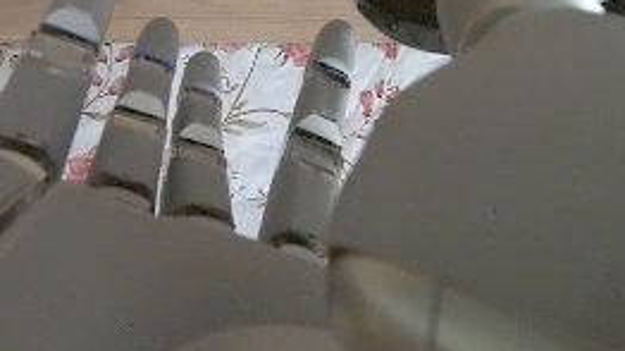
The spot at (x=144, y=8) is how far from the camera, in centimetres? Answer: The distance from the camera to the spot at (x=144, y=8) is 48.0 cm.
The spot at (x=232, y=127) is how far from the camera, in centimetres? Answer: The distance from the camera to the spot at (x=232, y=127) is 57.7 cm.
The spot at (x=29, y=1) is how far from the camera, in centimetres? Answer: The distance from the camera to the spot at (x=29, y=1) is 44.3 cm.
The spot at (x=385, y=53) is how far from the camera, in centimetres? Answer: The distance from the camera to the spot at (x=385, y=53) is 63.2 cm.
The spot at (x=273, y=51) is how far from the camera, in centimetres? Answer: The distance from the camera to the spot at (x=273, y=51) is 59.8 cm.
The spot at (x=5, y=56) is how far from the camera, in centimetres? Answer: The distance from the camera to the spot at (x=5, y=56) is 52.7 cm.
